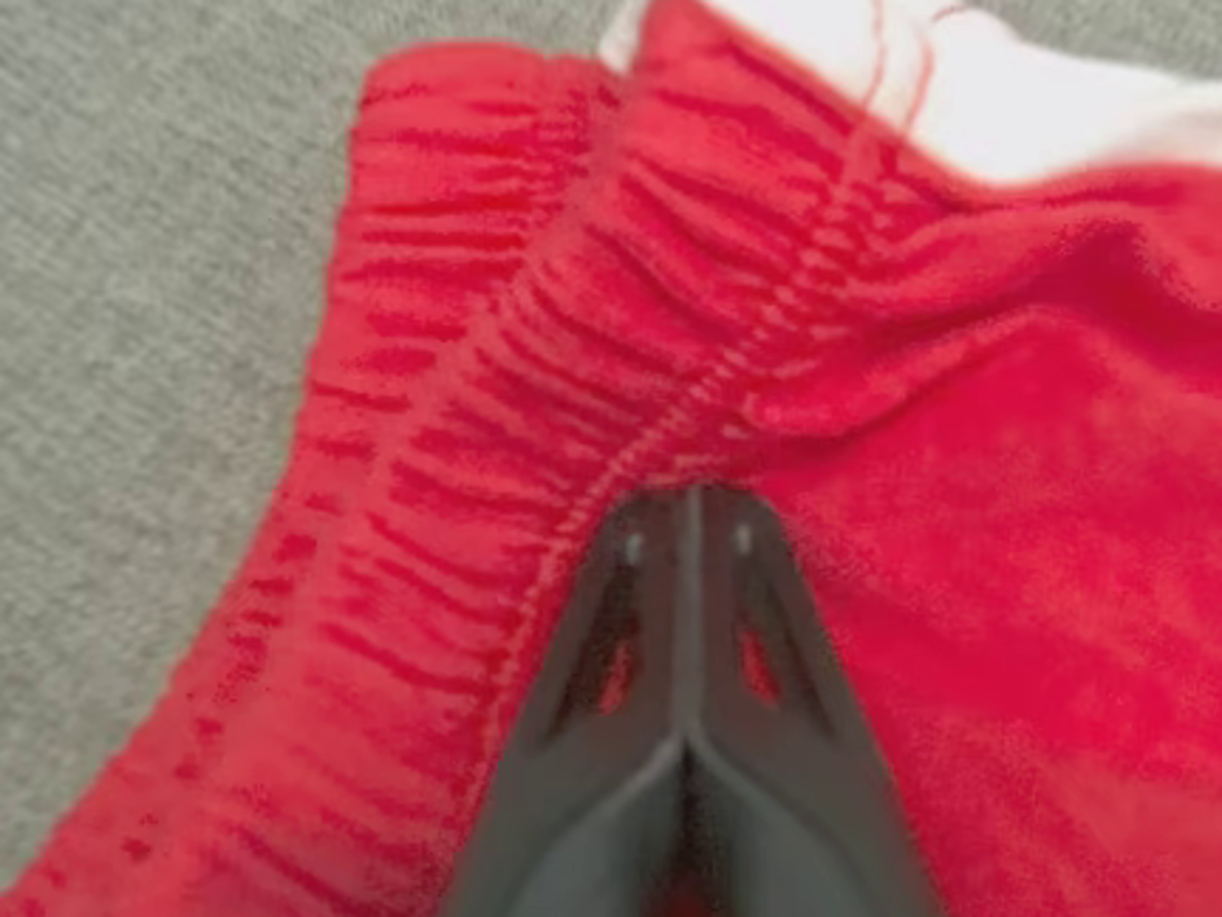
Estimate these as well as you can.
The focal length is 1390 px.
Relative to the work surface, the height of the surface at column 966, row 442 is 0 cm.
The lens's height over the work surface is 12 cm.
